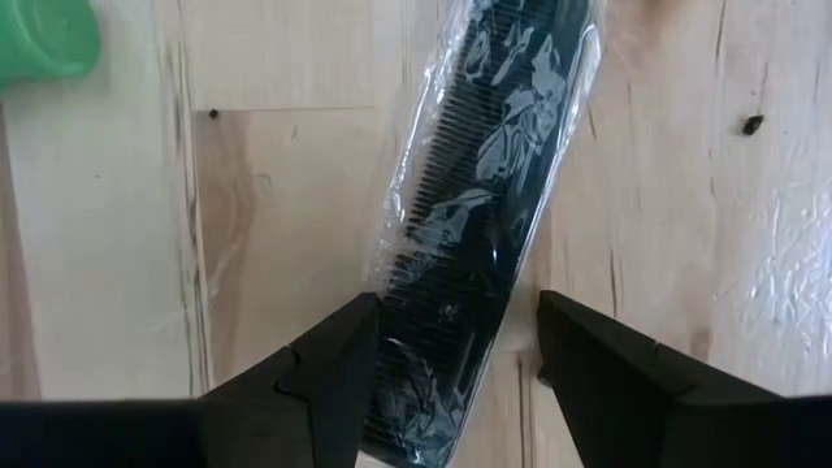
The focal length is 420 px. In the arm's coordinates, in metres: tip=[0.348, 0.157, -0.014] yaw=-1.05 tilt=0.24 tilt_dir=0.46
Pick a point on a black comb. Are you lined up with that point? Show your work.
Black comb: at (495, 143)
Spot straight below the gripper: (465, 308)
Offset right in the image: about 0.005 m
Offset up in the image: about 0.041 m
Image right, in the arm's axes = (cos(yaw), sin(yaw)) = (cos(-1.05), sin(-1.05)) = (0.498, -0.867)
Image up, in the arm's axes = (-sin(yaw), cos(yaw)) = (0.867, 0.498)
Move = offset right * image right + offset up * image up = 0.005 * (0.498, -0.867) + 0.041 * (0.867, 0.498) = (0.038, 0.016) m
Goal = tip + move = (0.348, 0.157) + (0.038, 0.016) = (0.386, 0.173) m
Length of the move = sqrt(0.038^2 + 0.016^2) = 0.041 m
Lined up (within 0.02 m)? 0.041 >= 0.02, so no
